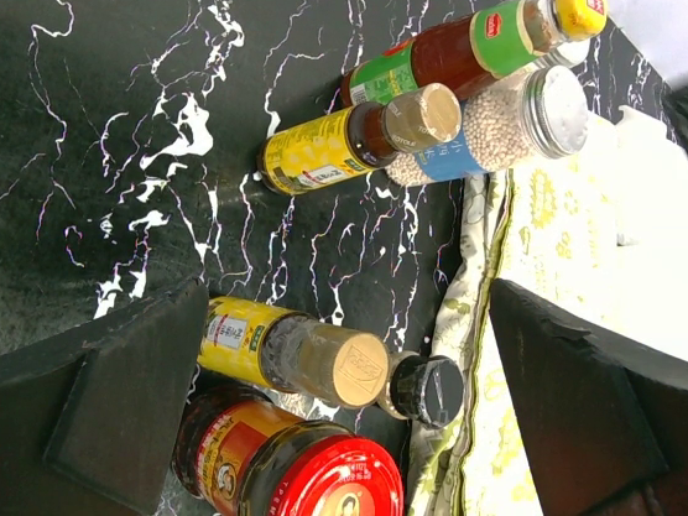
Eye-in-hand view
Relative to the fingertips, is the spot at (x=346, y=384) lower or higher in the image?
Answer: lower
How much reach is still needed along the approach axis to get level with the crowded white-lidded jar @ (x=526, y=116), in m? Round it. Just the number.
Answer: 0.16
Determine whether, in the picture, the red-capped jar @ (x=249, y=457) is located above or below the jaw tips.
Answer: below
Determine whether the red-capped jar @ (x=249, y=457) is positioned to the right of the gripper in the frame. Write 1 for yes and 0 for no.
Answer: 0
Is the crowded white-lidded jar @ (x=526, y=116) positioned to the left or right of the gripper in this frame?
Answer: right
